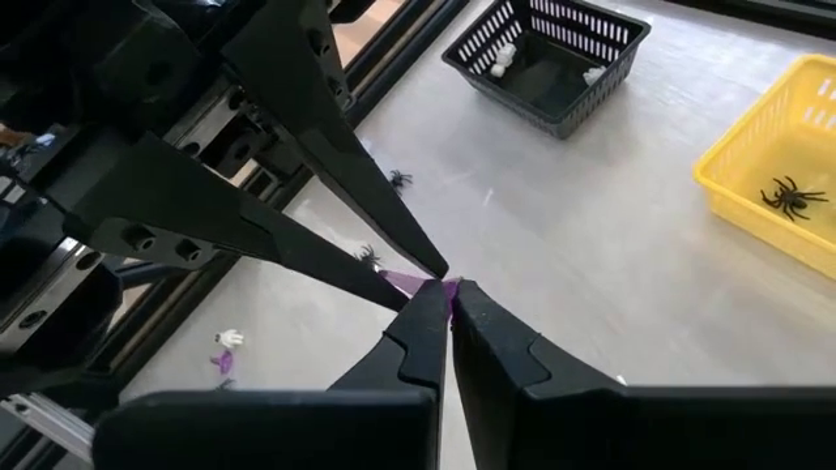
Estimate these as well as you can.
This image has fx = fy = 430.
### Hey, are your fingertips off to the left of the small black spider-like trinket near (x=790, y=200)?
Yep

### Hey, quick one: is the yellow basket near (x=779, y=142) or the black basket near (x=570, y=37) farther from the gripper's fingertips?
The black basket

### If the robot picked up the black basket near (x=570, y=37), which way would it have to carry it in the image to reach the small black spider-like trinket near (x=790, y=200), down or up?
Down

